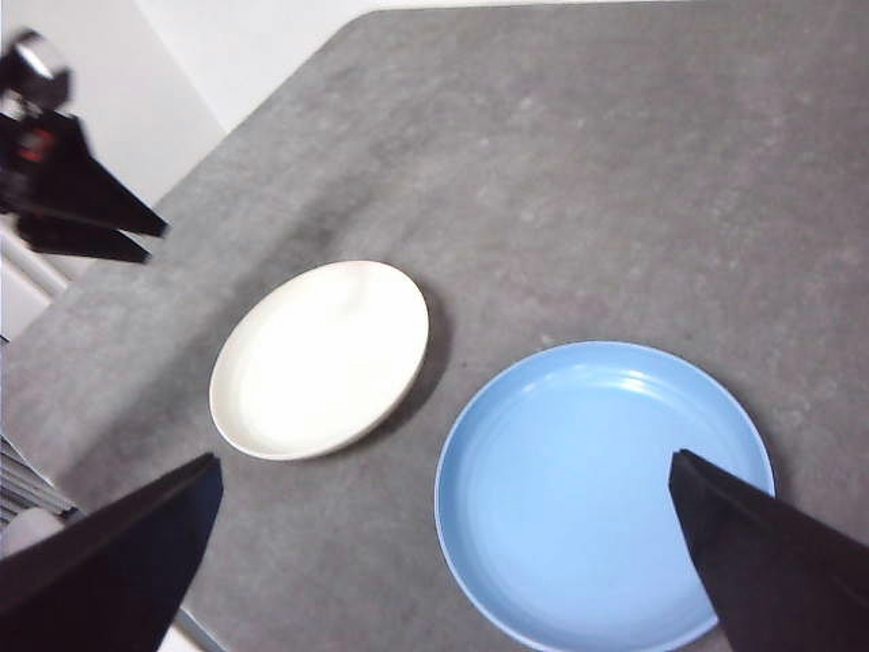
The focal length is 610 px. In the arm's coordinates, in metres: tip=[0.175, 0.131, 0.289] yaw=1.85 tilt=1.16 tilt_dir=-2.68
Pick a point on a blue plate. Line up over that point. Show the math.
Blue plate: pixel (560, 533)
Where the gripper would land: below the picture
Offset right in the picture ≈ -0.026 m
Offset up in the picture ≈ 0.102 m
Picture right, in the arm's axes = (cos(yaw), sin(yaw)) = (cos(1.85), sin(1.85)) = (-0.276, 0.961)
Picture up, in the arm's axes = (-sin(yaw), cos(yaw)) = (-0.961, -0.276)
Move = offset right * picture right + offset up * picture up = -0.026 * (-0.276, 0.961) + 0.102 * (-0.961, -0.276) = (-0.091, -0.053) m
New position = tip + move = (0.175, 0.131) + (-0.091, -0.053) = (0.084, 0.078) m
Length of the move = sqrt((-0.091)^2 + (-0.053)^2) = 0.105 m
Lined up to begin with (within 0.02 m)? 0.105 >= 0.02, so no
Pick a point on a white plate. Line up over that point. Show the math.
White plate: pixel (321, 360)
Where the gripper would land: below the picture
Offset right in the picture ≈ -0.215 m
Offset up in the picture ≈ 0.282 m
Picture right, in the arm's axes = (cos(yaw), sin(yaw)) = (cos(1.85), sin(1.85)) = (-0.276, 0.961)
Picture up, in the arm's axes = (-sin(yaw), cos(yaw)) = (-0.961, -0.276)
Move = offset right * picture right + offset up * picture up = -0.215 * (-0.276, 0.961) + 0.282 * (-0.961, -0.276) = (-0.212, -0.284) m
New position = tip + move = (0.175, 0.131) + (-0.212, -0.284) = (-0.037, -0.153) m
Length of the move = sqrt((-0.212)^2 + (-0.284)^2) = 0.354 m
Lined up to begin with (within 0.02 m)? 0.354 >= 0.02, so no
